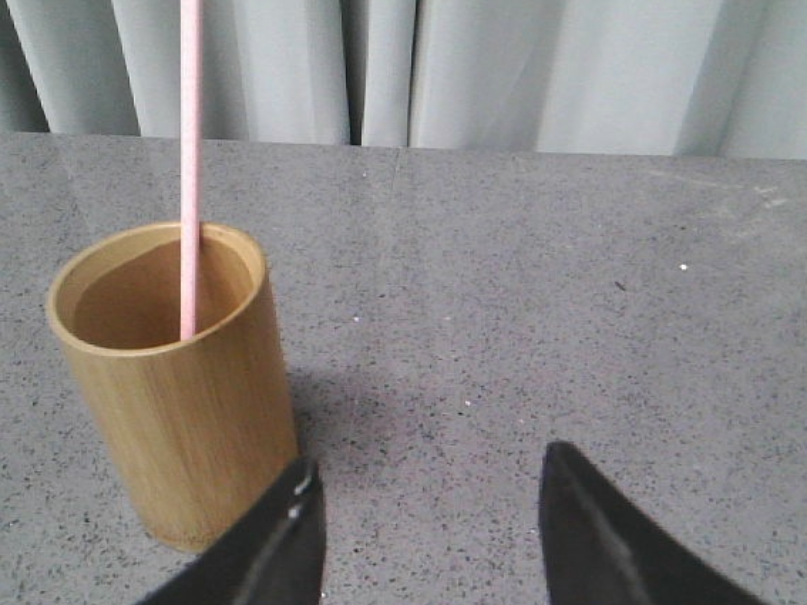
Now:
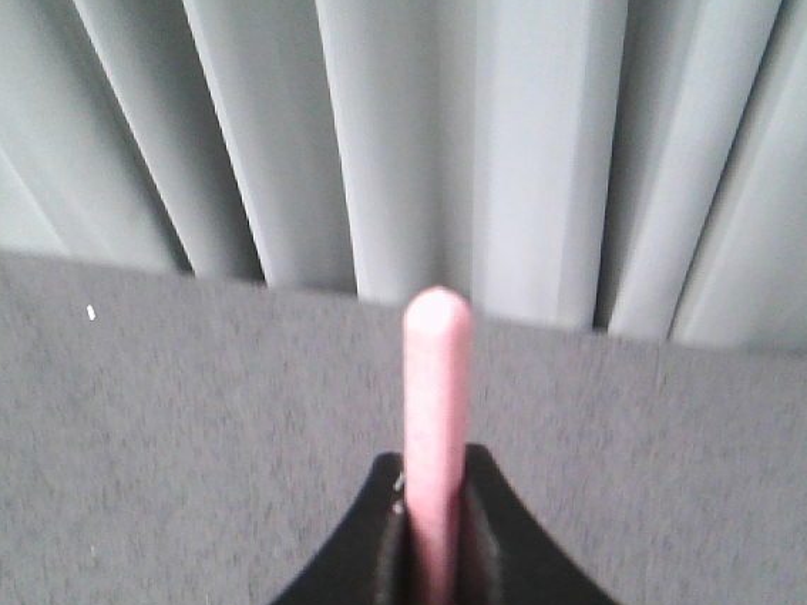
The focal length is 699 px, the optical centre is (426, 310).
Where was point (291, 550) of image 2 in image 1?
hidden
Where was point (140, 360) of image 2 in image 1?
out of view
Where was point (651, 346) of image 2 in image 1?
[392, 151]
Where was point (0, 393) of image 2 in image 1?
out of view
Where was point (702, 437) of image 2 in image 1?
[426, 197]
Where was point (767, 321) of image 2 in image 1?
[476, 123]
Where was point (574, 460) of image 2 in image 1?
[327, 217]
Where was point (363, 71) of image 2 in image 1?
out of view
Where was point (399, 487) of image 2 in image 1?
on the gripper
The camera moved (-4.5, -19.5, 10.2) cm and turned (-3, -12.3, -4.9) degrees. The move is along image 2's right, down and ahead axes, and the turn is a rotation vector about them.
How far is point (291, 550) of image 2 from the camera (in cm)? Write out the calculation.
Same point in image 1: hidden, so can't triangulate
Depth by eye ~ 40.4 cm
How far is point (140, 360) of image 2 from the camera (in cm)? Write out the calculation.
Same point in image 1: out of view, so can't triangulate
Depth by eye ~ 52.3 cm
